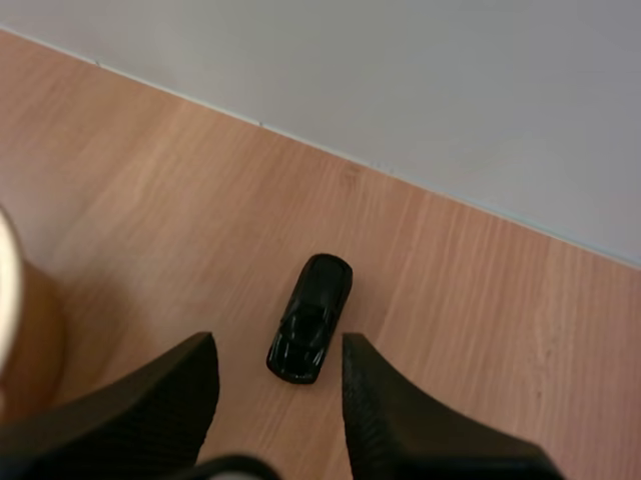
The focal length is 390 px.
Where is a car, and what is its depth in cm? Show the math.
Position in the image: (312, 311)
Edges: (286, 380), (335, 256)
Apparent span = sqrt((335 - 286)^2 + (380 - 256)^2) = 133 px
Actual span: about 6.7 cm
Distance from the camera = focal length * actual span / apparent span = 390 * 6.7 / 133 = 19.6 cm
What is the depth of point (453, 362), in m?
0.20
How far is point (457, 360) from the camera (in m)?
0.20
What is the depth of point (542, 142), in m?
0.19
